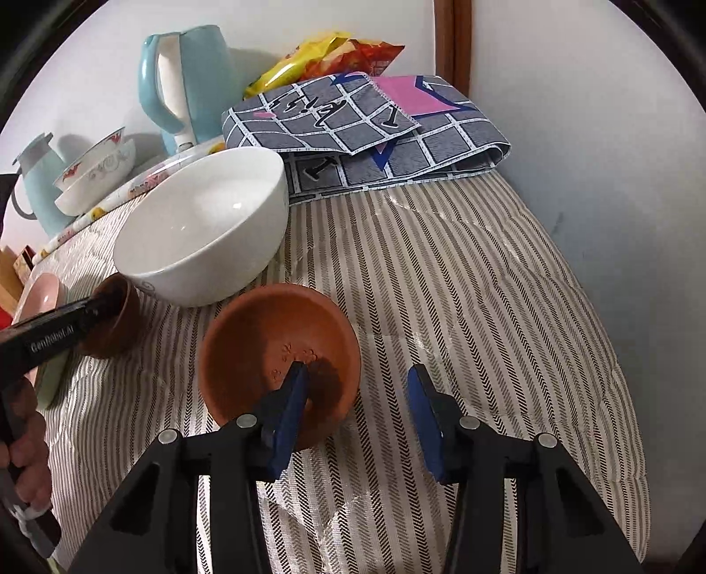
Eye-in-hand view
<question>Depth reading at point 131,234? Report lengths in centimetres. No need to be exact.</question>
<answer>13 centimeters.</answer>
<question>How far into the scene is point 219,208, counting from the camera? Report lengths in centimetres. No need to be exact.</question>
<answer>18 centimeters.</answer>
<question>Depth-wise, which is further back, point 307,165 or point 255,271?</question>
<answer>Point 307,165.</answer>
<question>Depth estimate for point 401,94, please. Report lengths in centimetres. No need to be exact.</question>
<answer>22 centimeters.</answer>
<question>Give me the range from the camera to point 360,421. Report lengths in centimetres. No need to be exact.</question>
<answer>12 centimeters.</answer>
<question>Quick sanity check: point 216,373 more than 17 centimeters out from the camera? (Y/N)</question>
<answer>N.</answer>
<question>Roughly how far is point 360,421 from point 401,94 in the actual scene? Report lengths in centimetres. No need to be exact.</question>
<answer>30 centimeters.</answer>
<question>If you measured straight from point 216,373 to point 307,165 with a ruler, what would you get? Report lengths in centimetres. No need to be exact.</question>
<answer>18 centimeters.</answer>
